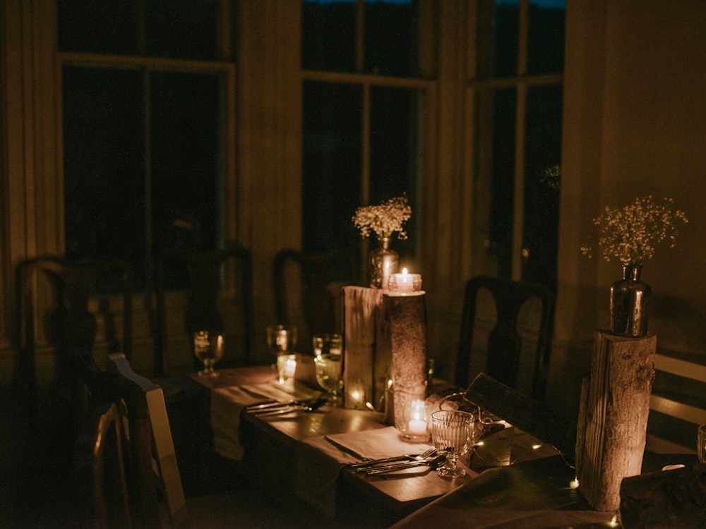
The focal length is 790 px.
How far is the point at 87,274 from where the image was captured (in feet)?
11.2

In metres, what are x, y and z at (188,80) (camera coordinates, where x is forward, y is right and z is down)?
(3.83, -0.80, -0.89)

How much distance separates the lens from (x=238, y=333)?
13.0 feet

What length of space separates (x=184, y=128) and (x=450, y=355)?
185cm

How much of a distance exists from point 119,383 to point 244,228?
93.7 inches

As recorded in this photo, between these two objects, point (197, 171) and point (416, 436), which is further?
point (197, 171)

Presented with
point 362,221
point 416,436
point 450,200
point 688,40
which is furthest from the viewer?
point 450,200

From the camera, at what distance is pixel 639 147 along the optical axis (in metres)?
3.26

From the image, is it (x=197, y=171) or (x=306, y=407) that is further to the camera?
(x=197, y=171)

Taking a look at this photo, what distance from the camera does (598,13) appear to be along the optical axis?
338cm

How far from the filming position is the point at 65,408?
10.5ft

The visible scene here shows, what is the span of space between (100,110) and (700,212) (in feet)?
8.62

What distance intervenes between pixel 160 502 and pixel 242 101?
2062mm

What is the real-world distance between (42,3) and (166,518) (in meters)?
2.35

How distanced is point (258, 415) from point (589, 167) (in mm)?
1912

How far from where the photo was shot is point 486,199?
14.1ft

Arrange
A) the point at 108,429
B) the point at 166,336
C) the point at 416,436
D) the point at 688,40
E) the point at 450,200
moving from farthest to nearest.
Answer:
the point at 450,200, the point at 166,336, the point at 688,40, the point at 416,436, the point at 108,429

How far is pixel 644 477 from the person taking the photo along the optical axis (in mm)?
1487

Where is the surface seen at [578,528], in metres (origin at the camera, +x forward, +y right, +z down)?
(1.57, 0.45, 0.53)

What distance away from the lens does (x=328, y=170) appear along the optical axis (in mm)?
4180

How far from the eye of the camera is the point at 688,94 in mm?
3061

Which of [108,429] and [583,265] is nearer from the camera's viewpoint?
[108,429]

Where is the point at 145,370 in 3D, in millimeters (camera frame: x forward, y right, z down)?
(3746, -987, 504)
